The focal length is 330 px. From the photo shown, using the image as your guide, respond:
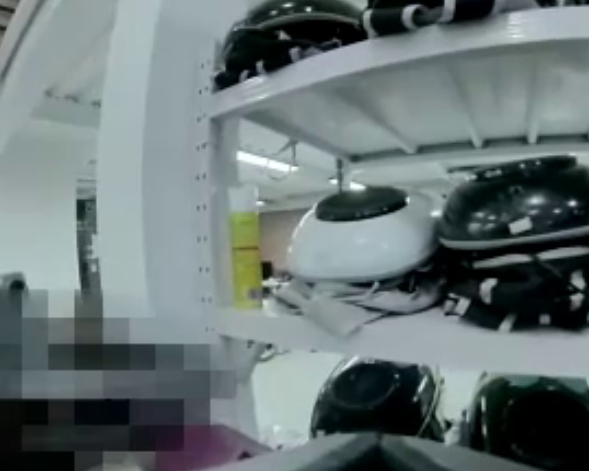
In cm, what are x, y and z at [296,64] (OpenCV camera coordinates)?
(-0.6, -27.8, 52.2)

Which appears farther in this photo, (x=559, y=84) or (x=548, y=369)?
(x=559, y=84)

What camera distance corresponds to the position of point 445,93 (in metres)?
0.572

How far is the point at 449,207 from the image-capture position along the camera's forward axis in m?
0.480

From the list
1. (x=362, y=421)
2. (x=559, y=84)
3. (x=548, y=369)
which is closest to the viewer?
(x=548, y=369)

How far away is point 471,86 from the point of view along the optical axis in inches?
20.70

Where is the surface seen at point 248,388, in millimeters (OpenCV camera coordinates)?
(-112, 332, 696)

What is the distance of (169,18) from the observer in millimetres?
642

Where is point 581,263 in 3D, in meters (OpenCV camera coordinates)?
(0.320, 0.026, 0.282)

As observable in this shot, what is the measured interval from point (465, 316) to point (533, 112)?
52.0 centimetres

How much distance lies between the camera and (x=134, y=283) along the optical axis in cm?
63.0

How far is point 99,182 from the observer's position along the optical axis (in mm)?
722

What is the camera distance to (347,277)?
0.479 meters

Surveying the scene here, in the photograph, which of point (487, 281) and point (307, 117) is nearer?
point (487, 281)

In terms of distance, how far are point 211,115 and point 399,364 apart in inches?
27.80

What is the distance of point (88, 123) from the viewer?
9.109 ft

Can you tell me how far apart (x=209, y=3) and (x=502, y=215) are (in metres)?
0.777

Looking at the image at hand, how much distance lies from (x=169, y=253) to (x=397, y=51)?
52.4 cm

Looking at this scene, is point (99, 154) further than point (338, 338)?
Yes

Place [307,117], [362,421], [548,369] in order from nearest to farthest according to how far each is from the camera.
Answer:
[548,369] < [362,421] < [307,117]

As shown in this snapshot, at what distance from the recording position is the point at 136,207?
618 mm

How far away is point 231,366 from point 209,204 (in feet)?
1.074

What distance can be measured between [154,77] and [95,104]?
2751 millimetres
